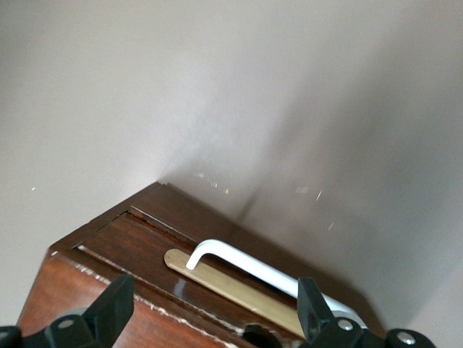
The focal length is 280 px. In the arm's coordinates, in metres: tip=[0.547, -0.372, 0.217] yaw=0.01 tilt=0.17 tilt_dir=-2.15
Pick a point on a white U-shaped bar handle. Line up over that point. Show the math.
White U-shaped bar handle: pixel (214, 246)
Spot straight below the gripper: (241, 184)
Offset right in the image ≈ -0.013 m
Offset up in the image ≈ -0.014 m
Image right, in the arm's axes = (cos(yaw), sin(yaw)) = (cos(0.01), sin(0.01)) = (1.000, 0.010)
Image up, in the arm's axes = (-sin(yaw), cos(yaw)) = (-0.010, 1.000)
Move = offset right × image right + offset up × image up = -0.013 × (1.000, 0.010) + (-0.014) × (-0.010, 1.000) = (-0.013, -0.014) m
Target = tip + move = (0.547, -0.372) + (-0.013, -0.014) = (0.534, -0.386) m
Distance to move = √((-0.013)² + (-0.014)²) = 0.019 m
Lined up before the move (within 0.02 m)? 0.019 < 0.02, so yes
